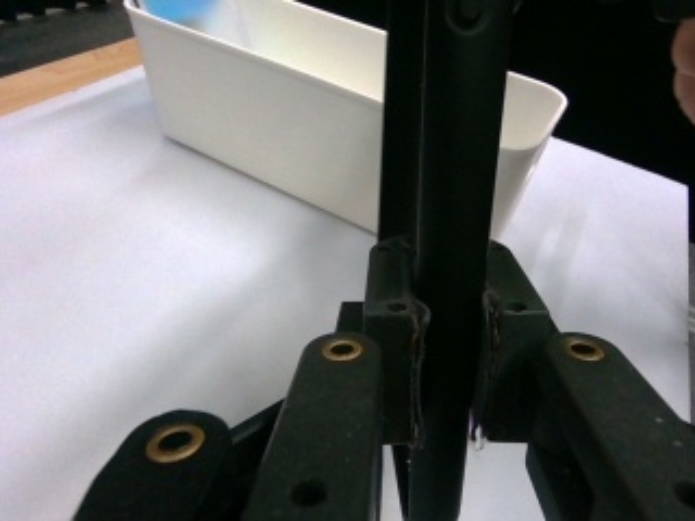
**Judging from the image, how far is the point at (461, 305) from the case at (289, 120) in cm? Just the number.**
23.3

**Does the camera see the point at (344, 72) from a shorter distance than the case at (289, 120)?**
no

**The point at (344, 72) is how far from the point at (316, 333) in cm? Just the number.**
20.4

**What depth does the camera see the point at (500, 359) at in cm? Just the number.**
7.5

